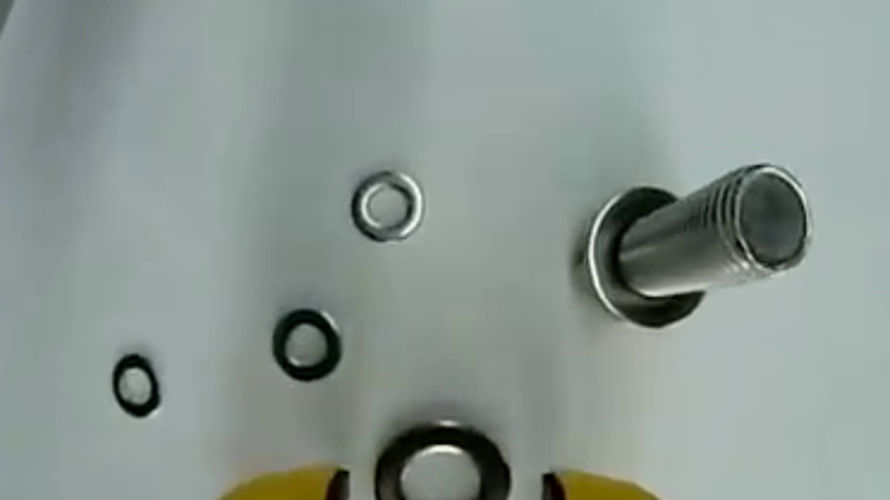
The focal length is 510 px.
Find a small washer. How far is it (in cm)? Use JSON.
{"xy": [383, 183], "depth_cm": 13.5}
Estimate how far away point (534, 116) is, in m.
0.137
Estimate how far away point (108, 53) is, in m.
0.145
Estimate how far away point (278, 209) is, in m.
0.135
